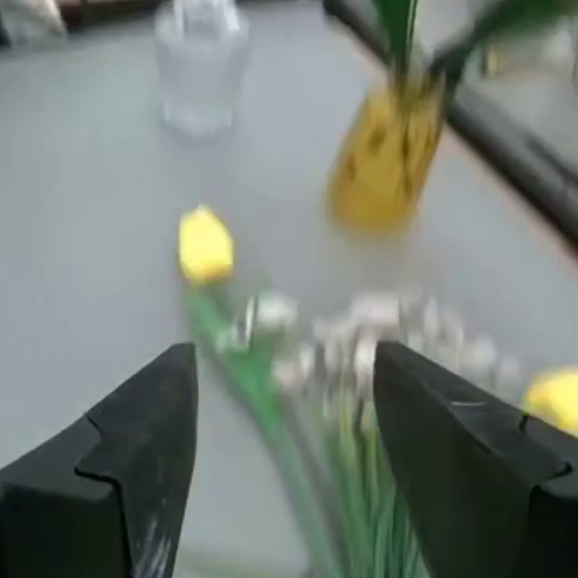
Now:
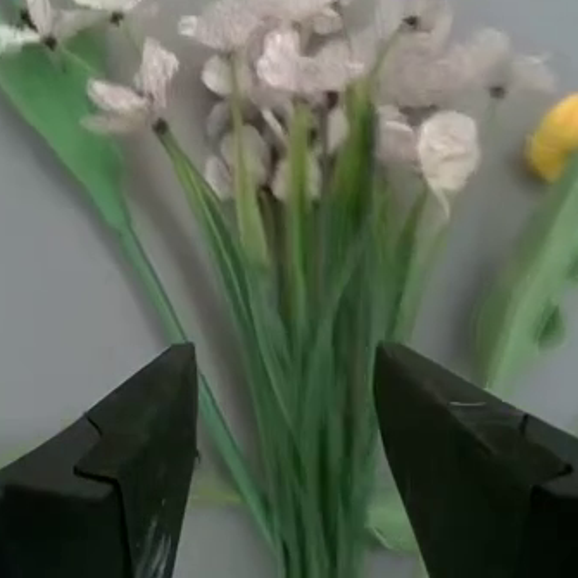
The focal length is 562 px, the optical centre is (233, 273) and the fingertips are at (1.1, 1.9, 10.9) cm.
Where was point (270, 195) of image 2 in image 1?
[358, 431]
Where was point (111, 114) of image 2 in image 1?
[279, 385]
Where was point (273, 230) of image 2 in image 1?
[360, 451]
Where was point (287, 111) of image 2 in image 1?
[369, 375]
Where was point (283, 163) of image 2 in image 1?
[366, 405]
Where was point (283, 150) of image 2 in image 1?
[366, 398]
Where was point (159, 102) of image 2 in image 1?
[304, 378]
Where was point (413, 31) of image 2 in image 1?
[443, 341]
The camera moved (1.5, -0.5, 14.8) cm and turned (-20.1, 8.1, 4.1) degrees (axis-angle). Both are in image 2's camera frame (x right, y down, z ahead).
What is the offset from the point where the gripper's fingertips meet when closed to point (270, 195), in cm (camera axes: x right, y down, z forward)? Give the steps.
Match in image 1: (358, 431)
Lens distortion: small
With the camera's turn undone = (358, 431) rotated by (20.1, -8.1, -4.1) degrees = (277, 222)
Disparity in y = 222 - 195 = 27 px
Pixels from centre = 222 - 273 = -51 px
Depth = (focal length × move down - pixels from centre × move ahead) / disparity = (562 × (-0.5) - (-51) × 14.8) / 27 = (-281 - (-754.8)) / 27 = 473.8 / 27 = 17.5 cm
Right of the camera = (x - centre x) × depth / focal length = (270 - 233) × 17.5 / 562 = 1.2 cm
Down from the camera = (y - centre y) × depth / focal length = (195 - 273) × 17.5 / 562 = -2.4 cm
Offset = (right, down, depth) - fingertips = (1.2, -2.4, 17.5) - (1.1, 1.9, 10.9) = (0.1, -4.3, 6.6) cm
Between the fingers? no
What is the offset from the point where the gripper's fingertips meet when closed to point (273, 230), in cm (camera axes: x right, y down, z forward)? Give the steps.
Match in image 1: (360, 451)
Lens distortion: small, but the point shifts too little to triangulate reliably
Depth by eye ≈ 17.4 cm
Right of the camera = (x - centre x) × depth / focal length = (273 - 233) × 17.4 / 562 = 1.2 cm
Down from the camera = (y - centre y) × depth / focal length = (230 - 273) × 17.4 / 562 = -1.3 cm
Offset = (right, down, depth) - fingertips = (1.2, -1.3, 17.4) - (1.1, 1.9, 10.9) = (0.1, -3.2, 6.5) cm
Between the fingers? no
